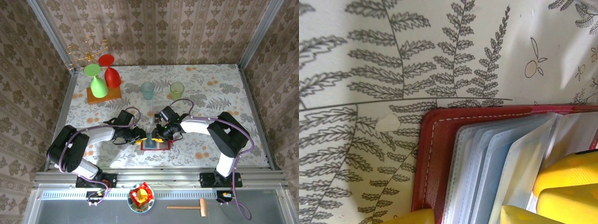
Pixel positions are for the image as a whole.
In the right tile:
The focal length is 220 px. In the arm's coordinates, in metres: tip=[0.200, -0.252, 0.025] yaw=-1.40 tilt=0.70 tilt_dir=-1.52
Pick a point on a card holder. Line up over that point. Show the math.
Card holder: at (428, 165)
Going straight down, the gripper lands at: (464, 215)
Offset right in the picture ~ -0.010 m
Offset up in the picture ~ 0.028 m
Picture right, in the arm's axes = (cos(yaw), sin(yaw)) = (cos(-1.40), sin(-1.40)) = (0.170, -0.985)
Picture up, in the arm's axes = (-sin(yaw), cos(yaw)) = (0.985, 0.170)
Move = offset right * picture right + offset up * picture up = -0.010 * (0.170, -0.985) + 0.028 * (0.985, 0.170) = (0.026, 0.015) m
Goal = tip + move = (0.200, -0.252) + (0.026, 0.015) = (0.226, -0.237) m
Distance to move = sqrt(0.026**2 + 0.015**2) = 0.030 m
Lined up to begin with (within 0.02 m)? 0.030 >= 0.02, so no
